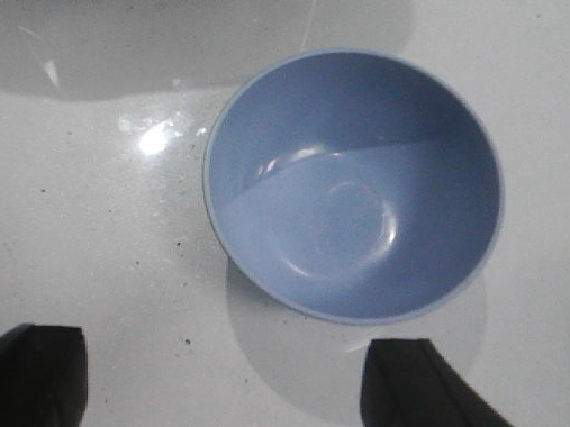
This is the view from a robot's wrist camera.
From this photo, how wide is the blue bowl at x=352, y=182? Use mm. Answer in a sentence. The breadth of the blue bowl at x=352, y=182 is about 132 mm.
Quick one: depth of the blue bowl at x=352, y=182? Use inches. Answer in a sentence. The blue bowl at x=352, y=182 sits 11.8 in from the camera.
